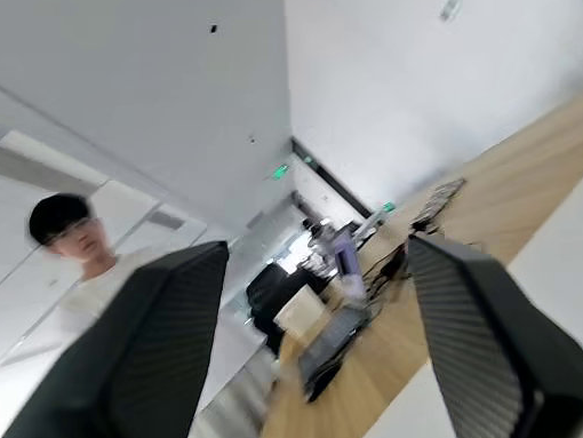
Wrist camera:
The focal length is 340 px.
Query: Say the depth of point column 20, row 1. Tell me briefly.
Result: The camera is 101.9 cm from point column 20, row 1.
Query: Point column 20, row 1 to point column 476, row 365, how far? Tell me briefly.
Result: My estimate is 141.7 cm.
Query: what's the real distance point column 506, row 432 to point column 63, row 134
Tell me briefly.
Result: Around 171.9 cm, point to point.
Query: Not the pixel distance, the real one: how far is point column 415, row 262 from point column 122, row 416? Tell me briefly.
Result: approx 7.8 cm
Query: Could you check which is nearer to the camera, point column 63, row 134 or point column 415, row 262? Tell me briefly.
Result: Point column 415, row 262 is closer.
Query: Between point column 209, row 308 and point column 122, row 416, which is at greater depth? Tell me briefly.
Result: Point column 209, row 308 sits farther back.
